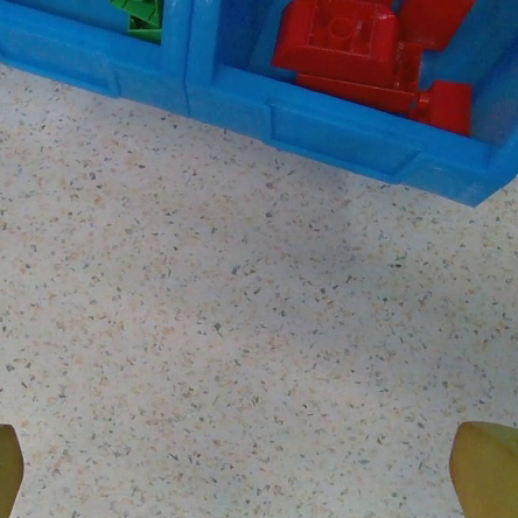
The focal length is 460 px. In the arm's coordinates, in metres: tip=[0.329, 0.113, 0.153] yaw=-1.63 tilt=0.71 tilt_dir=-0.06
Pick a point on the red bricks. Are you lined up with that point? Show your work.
Red bricks: pixel (342, 46)
Spot straight below the gripper: (233, 417)
Error right in the image ≈ 0.056 m
Error up in the image ≈ 0.178 m
Image right, in the arm's axes = (cos(yaw), sin(yaw)) = (cos(-1.63), sin(-1.63)) = (-0.059, -0.998)
Image up, in the arm's axes = (-sin(yaw), cos(yaw)) = (0.998, -0.059)
Move = error right × image right + error up × image up = 0.056 × (-0.059, -0.998) + 0.178 × (0.998, -0.059) = (0.174, -0.066) m
Target = tip + move = (0.329, 0.113) + (0.174, -0.066) = (0.503, 0.047) m
Length of the move = √(0.174² + (-0.066)²) = 0.186 m
Lined up (within 0.02 m)? 0.186 ≥ 0.02, so no
